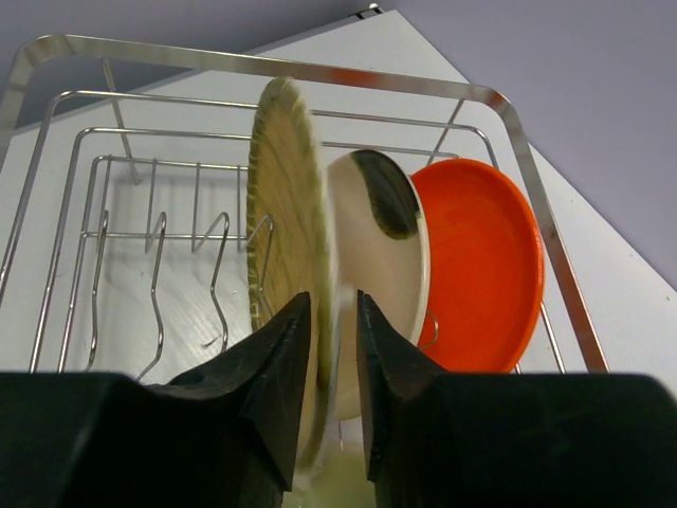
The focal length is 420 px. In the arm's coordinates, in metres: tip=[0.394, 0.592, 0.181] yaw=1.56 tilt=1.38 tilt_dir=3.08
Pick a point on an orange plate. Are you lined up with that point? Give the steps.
Orange plate: at (482, 230)
Going straight down, the gripper lands at: (332, 303)
Gap right in the image ~ 0.095 m
Gap up in the image ~ 0.069 m
Image right, in the arm's axes = (cos(yaw), sin(yaw)) = (cos(1.56), sin(1.56)) = (0.011, 1.000)
Image up, in the arm's axes = (-sin(yaw), cos(yaw)) = (-1.000, 0.011)
Move = gap right * image right + gap up * image up = 0.095 * (0.011, 1.000) + 0.069 * (-1.000, 0.011) = (-0.068, 0.096) m
Target = tip + move = (0.394, 0.592) + (-0.068, 0.096) = (0.326, 0.688) m
Distance to move = sqrt((-0.068)**2 + 0.096**2) = 0.118 m
Lined up (within 0.02 m)? 0.118 >= 0.02, so no
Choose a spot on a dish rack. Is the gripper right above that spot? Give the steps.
Dish rack: at (90, 232)
Going straight down, the gripper lands at: (332, 303)
Gap right in the image ~ -0.148 m
Gap up in the image ~ 0.096 m
Image right, in the arm's axes = (cos(yaw), sin(yaw)) = (cos(1.56), sin(1.56)) = (0.011, 1.000)
Image up, in the arm's axes = (-sin(yaw), cos(yaw)) = (-1.000, 0.011)
Move = gap right * image right + gap up * image up = -0.148 * (0.011, 1.000) + 0.096 * (-1.000, 0.011) = (-0.098, -0.147) m
Target = tip + move = (0.394, 0.592) + (-0.098, -0.147) = (0.296, 0.445) m
Distance to move = sqrt((-0.098)**2 + (-0.147)**2) = 0.177 m
Lined up (within 0.02 m)? 0.177 >= 0.02, so no
